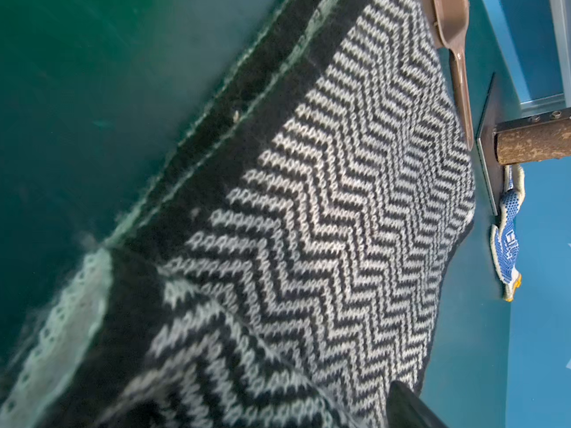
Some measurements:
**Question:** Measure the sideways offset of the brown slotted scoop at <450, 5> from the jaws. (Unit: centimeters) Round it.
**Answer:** Right by 16 centimeters.

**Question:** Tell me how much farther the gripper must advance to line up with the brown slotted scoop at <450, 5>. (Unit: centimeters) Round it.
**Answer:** 23 centimeters.

